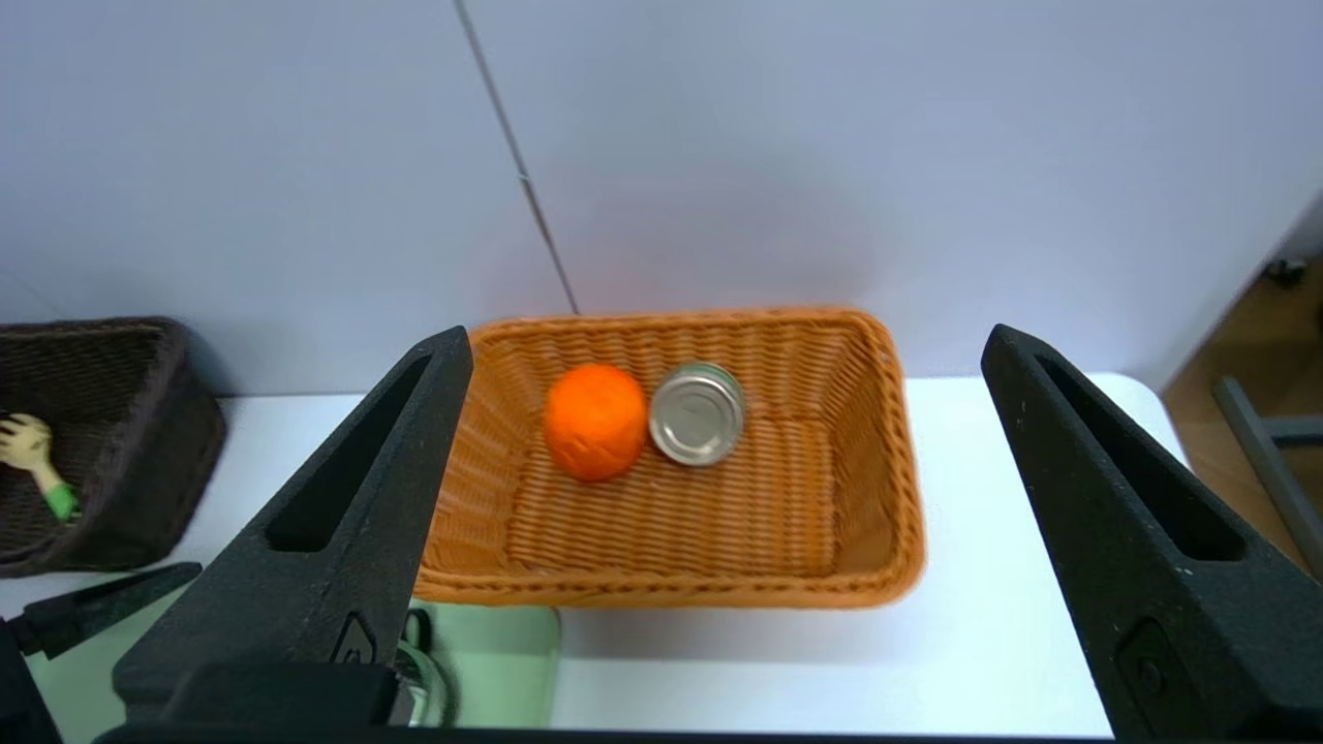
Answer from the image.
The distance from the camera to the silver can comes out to 0.45 meters.
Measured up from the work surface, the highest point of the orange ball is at 0.08 meters.
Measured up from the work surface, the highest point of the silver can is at 0.07 meters.
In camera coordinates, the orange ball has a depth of 0.44 meters.
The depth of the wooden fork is 0.55 meters.
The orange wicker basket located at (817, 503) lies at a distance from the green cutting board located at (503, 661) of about 0.22 meters.
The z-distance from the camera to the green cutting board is 0.42 meters.
